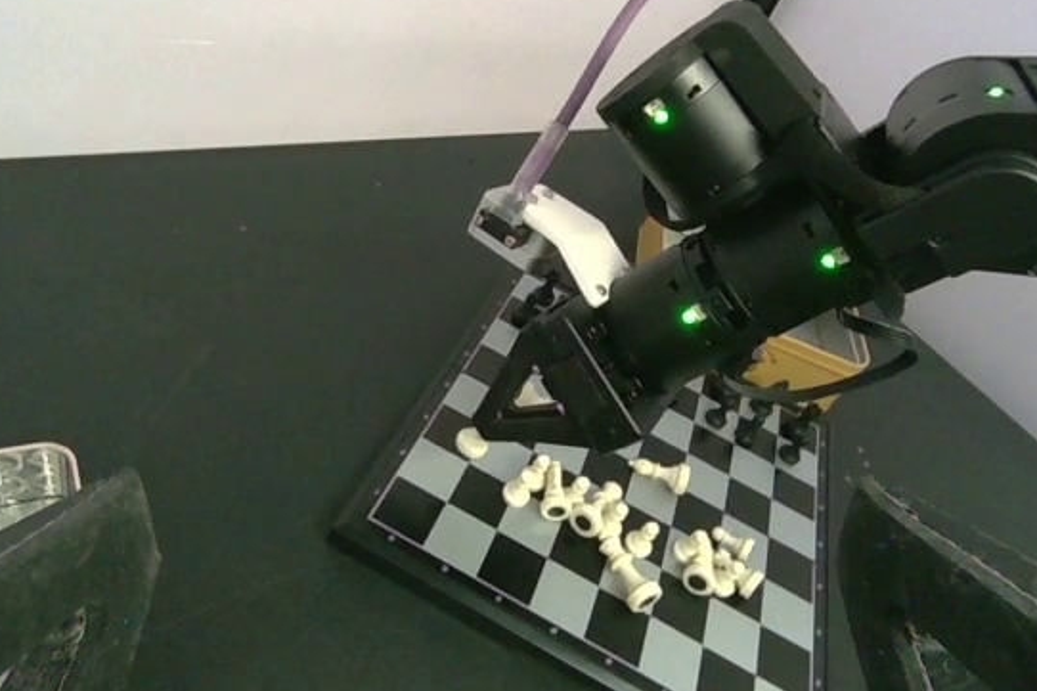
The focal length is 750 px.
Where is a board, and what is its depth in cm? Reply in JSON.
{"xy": [735, 659], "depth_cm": 39.9}
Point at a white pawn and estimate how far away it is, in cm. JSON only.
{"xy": [641, 592], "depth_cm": 39.4}
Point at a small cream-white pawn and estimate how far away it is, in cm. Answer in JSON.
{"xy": [676, 477], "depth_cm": 46.8}
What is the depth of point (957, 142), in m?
0.242
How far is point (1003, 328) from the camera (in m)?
0.739
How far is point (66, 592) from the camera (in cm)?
7.7
